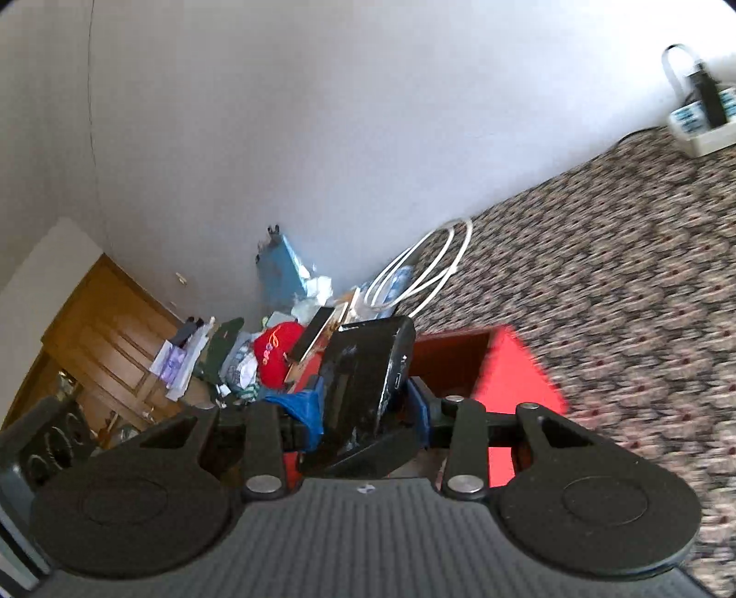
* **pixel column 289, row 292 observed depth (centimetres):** 100.0
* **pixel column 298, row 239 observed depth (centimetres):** 96.1
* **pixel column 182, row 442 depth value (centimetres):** 7.2
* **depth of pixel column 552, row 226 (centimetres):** 42.8
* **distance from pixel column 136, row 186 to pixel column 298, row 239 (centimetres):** 82.3
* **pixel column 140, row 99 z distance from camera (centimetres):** 73.7
